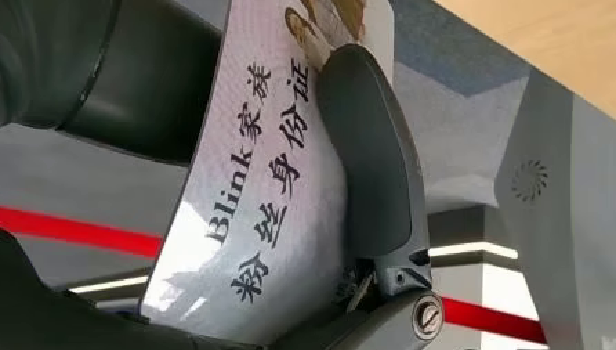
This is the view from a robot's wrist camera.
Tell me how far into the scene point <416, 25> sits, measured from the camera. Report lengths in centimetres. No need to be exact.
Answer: 168 centimetres
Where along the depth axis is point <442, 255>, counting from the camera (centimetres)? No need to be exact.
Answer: 342 centimetres
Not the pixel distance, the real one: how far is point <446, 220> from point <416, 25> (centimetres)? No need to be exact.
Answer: 205 centimetres
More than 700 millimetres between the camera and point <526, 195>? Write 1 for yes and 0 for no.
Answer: 1
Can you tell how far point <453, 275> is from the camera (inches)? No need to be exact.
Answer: 131 inches
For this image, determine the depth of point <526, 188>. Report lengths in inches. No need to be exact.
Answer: 49 inches
